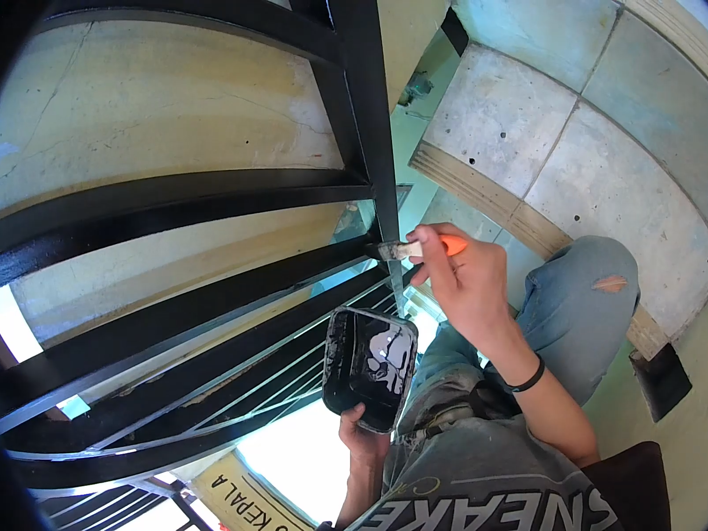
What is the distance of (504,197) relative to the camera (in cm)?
36.2

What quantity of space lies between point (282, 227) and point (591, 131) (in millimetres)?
444

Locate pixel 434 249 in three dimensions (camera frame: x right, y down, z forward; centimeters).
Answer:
(7.1, -1.5, 23.4)

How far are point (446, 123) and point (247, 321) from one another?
16.61 inches

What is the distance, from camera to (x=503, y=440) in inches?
9.77

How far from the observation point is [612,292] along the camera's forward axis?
7.00 inches

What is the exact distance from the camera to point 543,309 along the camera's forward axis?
0.882 feet

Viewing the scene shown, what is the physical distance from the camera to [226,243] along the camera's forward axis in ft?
0.754

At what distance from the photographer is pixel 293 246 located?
13.01 inches

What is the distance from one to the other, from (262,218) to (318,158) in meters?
0.081

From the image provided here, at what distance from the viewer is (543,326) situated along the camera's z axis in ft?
0.864

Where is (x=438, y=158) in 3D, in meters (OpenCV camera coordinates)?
(0.137, -0.178, 0.409)

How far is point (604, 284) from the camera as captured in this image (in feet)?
0.599

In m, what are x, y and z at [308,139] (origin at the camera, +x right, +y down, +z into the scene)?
(-0.044, -0.113, 0.225)

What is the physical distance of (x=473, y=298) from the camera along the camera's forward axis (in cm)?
22.4
